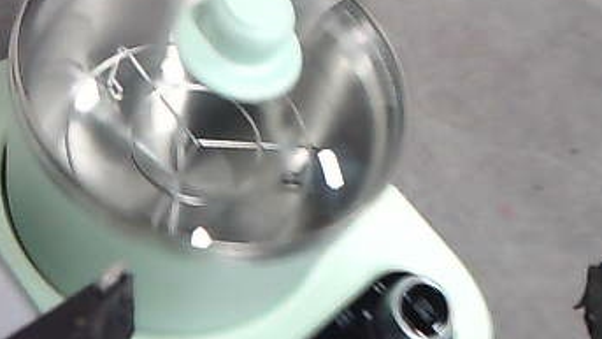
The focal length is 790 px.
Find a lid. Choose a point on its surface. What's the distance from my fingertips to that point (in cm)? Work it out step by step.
Where the fingertips would meet: at (367, 292), depth ≈ 12.3 cm
Lid: at (209, 90), depth ≈ 29.8 cm
Forward = object depth - fingertip depth = 29.8 - 12.3 = 17.5 cm
Right of the fingertips ≈ -5.7 cm
Down from the fingertips ≈ -3.4 cm
Straight-line distance = sqrt(forward^2 + right^2 + down^2) = sqrt(17.5^2 + (-5.7)^2 + (-3.4)^2) = 18.7 cm
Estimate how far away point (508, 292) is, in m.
0.490
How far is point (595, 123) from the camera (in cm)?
60.4
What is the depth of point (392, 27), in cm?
58.1
